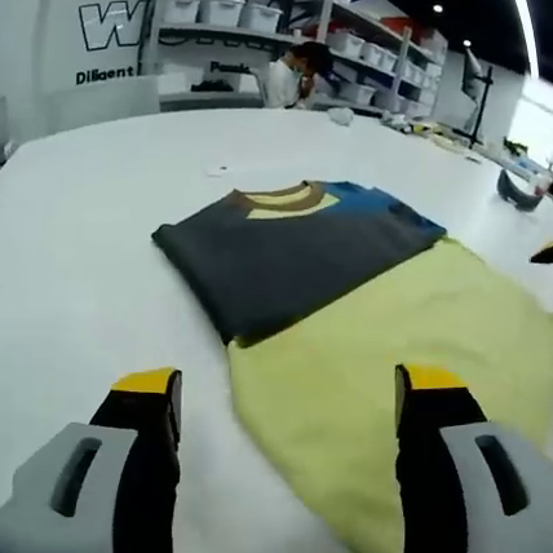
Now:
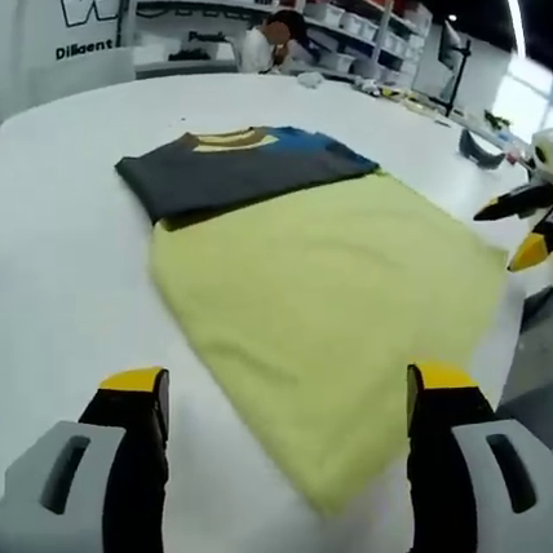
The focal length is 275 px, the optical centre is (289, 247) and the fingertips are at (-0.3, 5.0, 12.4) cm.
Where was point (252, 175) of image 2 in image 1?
[323, 255]
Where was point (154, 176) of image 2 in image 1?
[206, 257]
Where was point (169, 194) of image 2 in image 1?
[231, 288]
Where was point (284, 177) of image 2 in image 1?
[359, 257]
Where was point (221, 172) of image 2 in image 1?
[287, 252]
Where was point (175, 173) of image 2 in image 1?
[231, 253]
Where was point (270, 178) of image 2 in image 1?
[344, 260]
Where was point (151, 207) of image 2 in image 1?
[212, 309]
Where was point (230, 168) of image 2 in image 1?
[295, 244]
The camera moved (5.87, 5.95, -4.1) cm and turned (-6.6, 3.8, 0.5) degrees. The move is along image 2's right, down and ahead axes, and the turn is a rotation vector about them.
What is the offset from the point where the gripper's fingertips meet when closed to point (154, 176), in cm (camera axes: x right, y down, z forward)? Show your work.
In image 1: (206, 257)
Lens distortion: too large to triangulate
Depth: about 26.3 cm
Right of the camera: about -14.6 cm
Down from the camera: about -7.7 cm
From the fingertips = (right, down, depth) - fingertips = (-14.6, -7.7, 26.3) - (-0.3, 5.0, 12.4) = (-14.3, -12.7, 13.9) cm
Between the fingers? no
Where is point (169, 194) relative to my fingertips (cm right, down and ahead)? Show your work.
In image 1: (231, 288)
Lens distortion: too large to triangulate
Depth: about 24.1 cm
Right of the camera: about -11.4 cm
Down from the camera: about -5.1 cm
From the fingertips = (right, down, depth) - fingertips = (-11.4, -5.1, 24.1) - (-0.3, 5.0, 12.4) = (-11.1, -10.1, 11.7) cm
Between the fingers? no
